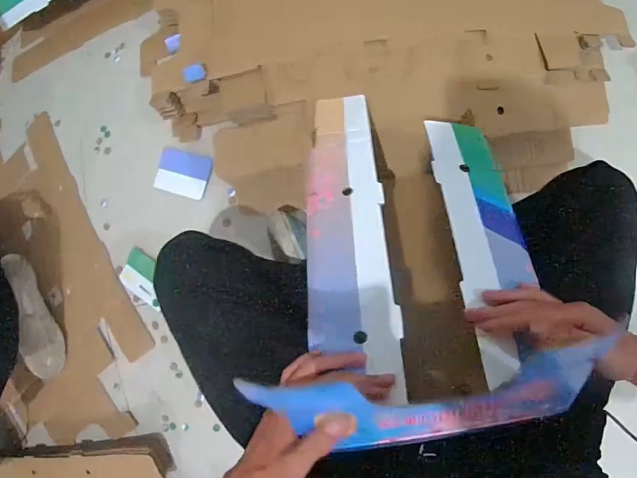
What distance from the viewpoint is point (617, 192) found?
507 mm

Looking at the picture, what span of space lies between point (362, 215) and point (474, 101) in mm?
314

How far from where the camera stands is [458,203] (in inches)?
19.36

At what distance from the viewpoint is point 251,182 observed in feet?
2.587

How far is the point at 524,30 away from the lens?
656 millimetres

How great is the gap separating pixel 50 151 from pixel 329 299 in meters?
0.812

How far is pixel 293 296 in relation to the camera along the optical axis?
0.594 meters

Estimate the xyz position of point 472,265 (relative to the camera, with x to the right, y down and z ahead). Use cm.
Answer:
(15.8, 2.8, 43.9)

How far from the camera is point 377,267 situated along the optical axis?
48.9 cm

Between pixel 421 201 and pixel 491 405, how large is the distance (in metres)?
0.373

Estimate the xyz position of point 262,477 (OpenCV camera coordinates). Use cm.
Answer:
(-5.4, 20.2, 34.1)

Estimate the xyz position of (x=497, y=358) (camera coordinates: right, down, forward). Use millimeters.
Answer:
(154, 105, 356)

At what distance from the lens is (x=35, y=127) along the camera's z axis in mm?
900

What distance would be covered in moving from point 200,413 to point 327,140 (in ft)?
1.861

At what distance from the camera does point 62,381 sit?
2.773ft

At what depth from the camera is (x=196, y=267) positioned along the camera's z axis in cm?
59.6
